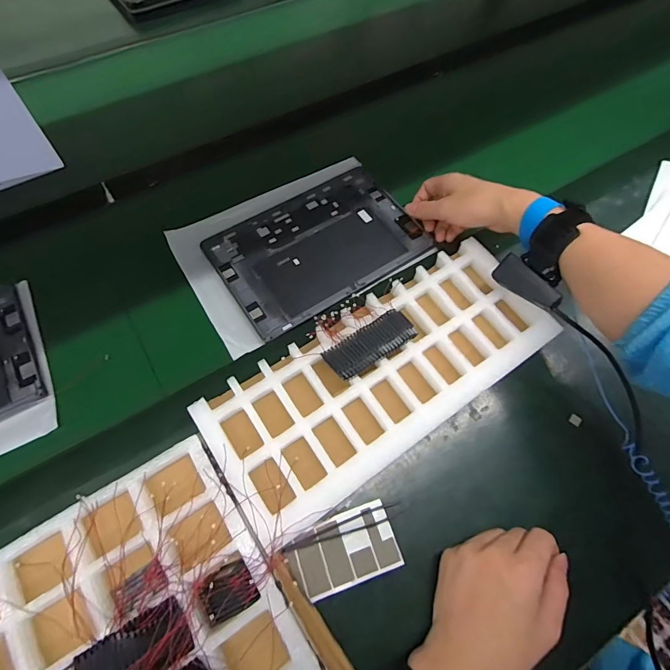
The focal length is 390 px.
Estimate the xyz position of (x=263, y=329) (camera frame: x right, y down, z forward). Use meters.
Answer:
(-0.082, -0.007, 0.452)

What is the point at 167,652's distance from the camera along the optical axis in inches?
11.33

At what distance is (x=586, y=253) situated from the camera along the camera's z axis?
0.361m

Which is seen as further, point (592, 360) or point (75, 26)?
point (75, 26)

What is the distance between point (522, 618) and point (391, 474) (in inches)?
5.76

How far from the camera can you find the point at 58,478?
39.2 centimetres

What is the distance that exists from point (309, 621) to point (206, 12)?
39.73 inches

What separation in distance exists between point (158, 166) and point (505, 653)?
718 millimetres

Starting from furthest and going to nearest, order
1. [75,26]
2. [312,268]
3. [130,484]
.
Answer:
[75,26] > [312,268] > [130,484]

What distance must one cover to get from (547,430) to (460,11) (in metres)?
1.151

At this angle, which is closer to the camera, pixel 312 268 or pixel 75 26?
pixel 312 268

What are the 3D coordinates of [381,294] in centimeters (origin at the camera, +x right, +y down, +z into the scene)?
(5.2, -4.5, 43.8)

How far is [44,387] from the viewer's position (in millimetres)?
419

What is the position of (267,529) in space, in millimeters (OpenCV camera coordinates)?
(-57, 163, 332)

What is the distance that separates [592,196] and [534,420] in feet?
1.118

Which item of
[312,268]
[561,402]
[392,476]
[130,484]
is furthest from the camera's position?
[312,268]

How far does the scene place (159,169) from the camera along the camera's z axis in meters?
0.617

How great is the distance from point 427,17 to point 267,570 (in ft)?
4.247

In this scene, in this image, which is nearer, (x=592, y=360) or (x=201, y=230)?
(x=592, y=360)

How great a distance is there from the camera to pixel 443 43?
1.098 m

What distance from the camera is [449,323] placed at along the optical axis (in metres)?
0.428

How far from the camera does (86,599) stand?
0.306 meters

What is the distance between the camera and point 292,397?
397 millimetres
